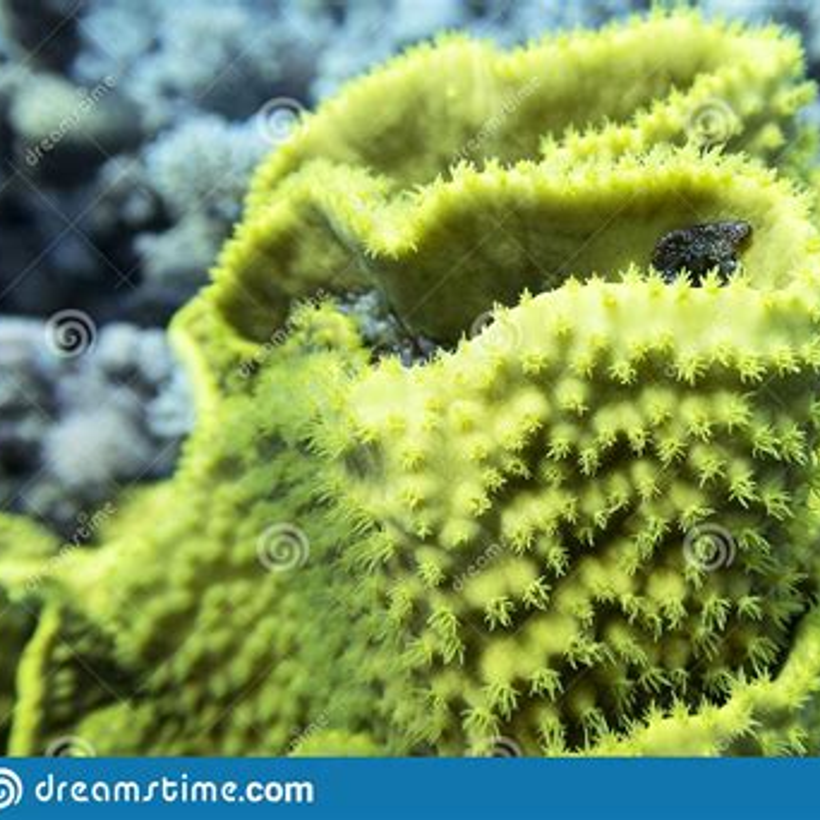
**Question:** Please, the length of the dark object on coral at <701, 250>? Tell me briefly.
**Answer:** Looks like 1.7 centimetres.

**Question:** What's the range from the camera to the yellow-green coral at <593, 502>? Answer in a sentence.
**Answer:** Its depth is about 18.4 centimetres.

